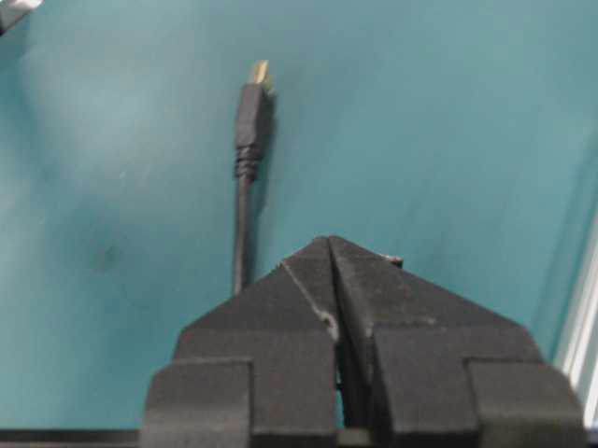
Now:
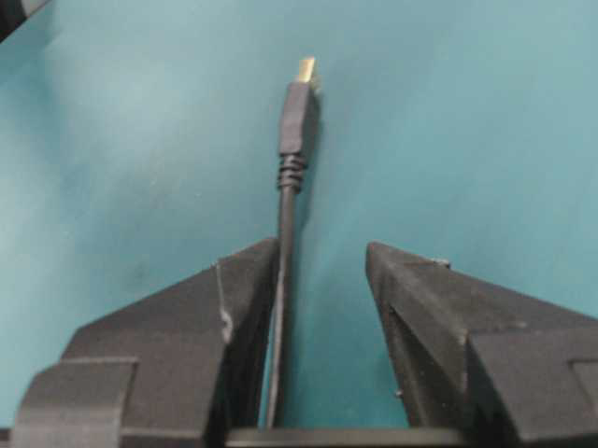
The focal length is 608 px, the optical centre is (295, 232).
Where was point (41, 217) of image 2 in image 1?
[21, 208]
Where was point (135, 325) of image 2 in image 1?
on the gripper
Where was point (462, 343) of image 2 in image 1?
on the gripper
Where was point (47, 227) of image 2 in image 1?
[26, 216]
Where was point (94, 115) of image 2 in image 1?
[68, 116]
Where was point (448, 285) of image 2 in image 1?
on the gripper
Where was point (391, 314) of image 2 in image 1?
on the gripper
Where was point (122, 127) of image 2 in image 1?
[94, 127]
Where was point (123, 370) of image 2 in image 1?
on the gripper
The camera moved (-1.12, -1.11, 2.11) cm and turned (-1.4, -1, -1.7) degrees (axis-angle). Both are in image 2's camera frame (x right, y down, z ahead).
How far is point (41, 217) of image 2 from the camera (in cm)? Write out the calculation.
Match in image 1: (21, 208)
Lens distortion: small
With the camera's turn undone = (21, 208) rotated by (1.4, 1, 1.7) degrees = (34, 185)
Shift in y = 185 − 217 = -32 px
Pixels from centre = 185 − 232 = -47 px
Depth = (focal length × move down − pixels from centre × move ahead) ÷ shift = (608 × (-1.11) − (-47) × 2.11) ÷ (-32) = (-674.88 − (-99.17)) ÷ (-32) = -575.71 ÷ (-32) = 18.0 cm
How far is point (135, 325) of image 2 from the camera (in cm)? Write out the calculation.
Match in image 1: it moves with the camera, so can't triangulate
Depth by eye ≈ 8.8 cm
